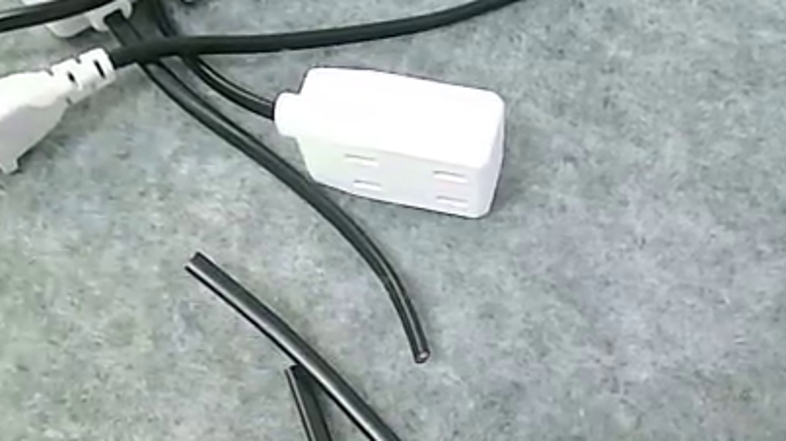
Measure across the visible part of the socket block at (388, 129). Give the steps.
Real size ≈ 3.3 cm
Edge pixels: (376, 199), (399, 75)
Size in pixels = sqrt((399 - 376)^2 + (199 - 75)^2) = 126 px
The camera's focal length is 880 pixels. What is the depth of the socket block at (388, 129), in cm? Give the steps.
Depth = focal length * real size / size in pixels = 880 * 3.3 / 126 = 23.0 cm
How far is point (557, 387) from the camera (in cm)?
21.8
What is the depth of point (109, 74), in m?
0.239
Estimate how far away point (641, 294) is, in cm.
22.7
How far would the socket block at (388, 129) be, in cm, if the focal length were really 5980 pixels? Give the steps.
Depth = focal length * real size / size in pixels = 5980 * 3.3 / 126 = 156.6 cm
